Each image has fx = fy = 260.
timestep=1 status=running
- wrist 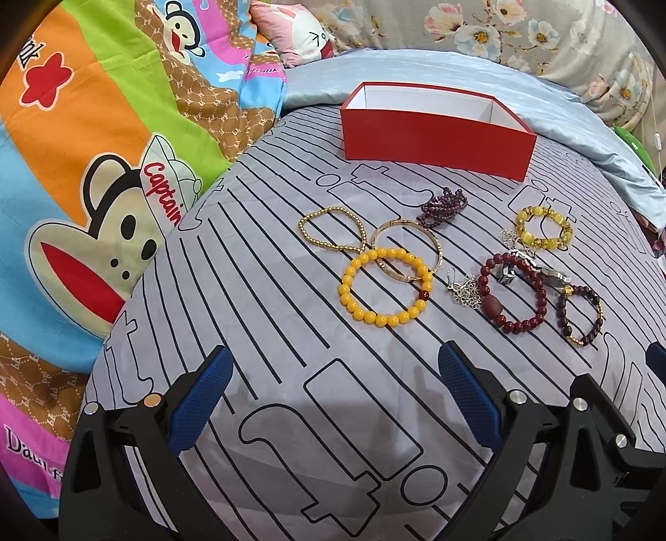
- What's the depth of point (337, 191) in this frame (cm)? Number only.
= 24.5
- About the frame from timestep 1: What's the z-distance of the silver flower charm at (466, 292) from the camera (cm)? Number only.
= 16.3
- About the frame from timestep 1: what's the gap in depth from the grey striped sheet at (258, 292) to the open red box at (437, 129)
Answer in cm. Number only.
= 3.9
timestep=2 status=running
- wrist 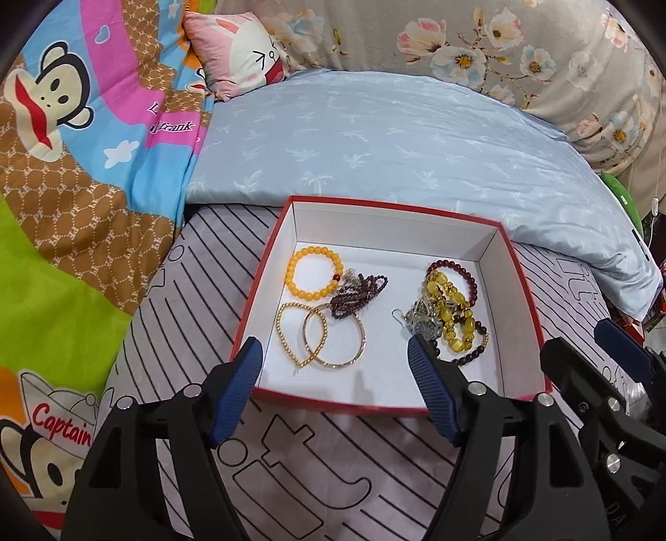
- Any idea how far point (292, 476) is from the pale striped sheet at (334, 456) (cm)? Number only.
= 3.6
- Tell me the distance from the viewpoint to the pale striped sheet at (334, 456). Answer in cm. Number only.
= 15.7
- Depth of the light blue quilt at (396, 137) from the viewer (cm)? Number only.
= 40.4
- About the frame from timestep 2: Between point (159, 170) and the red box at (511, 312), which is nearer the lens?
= red box at (511, 312)
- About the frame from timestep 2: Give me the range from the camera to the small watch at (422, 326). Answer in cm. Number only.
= 21.1
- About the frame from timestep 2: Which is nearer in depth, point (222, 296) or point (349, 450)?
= point (349, 450)
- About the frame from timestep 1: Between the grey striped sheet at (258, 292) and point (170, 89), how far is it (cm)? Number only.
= 35.3
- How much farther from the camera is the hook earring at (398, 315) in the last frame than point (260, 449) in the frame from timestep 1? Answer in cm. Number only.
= 11.9
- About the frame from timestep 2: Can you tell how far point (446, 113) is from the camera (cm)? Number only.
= 54.9
